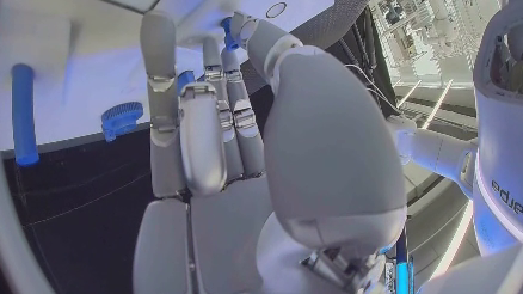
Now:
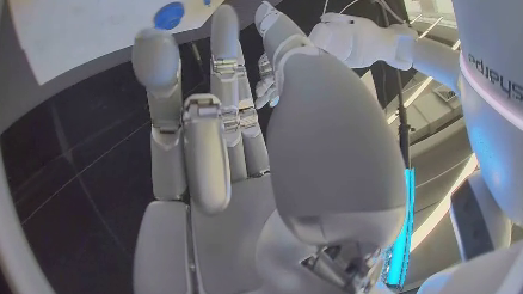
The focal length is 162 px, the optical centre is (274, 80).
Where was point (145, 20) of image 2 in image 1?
[90, 117]
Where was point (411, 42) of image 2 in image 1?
[410, 137]
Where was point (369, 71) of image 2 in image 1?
hidden
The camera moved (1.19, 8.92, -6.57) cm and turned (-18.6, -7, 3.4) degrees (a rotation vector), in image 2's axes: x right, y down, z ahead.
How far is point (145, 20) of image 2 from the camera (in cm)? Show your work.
Match in image 1: (90, 117)
Lens distortion: too large to triangulate
Depth ≈ 22.4 cm
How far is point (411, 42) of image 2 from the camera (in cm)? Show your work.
Match in image 1: (410, 137)
Lens distortion: too large to triangulate
Depth ≈ 39.1 cm
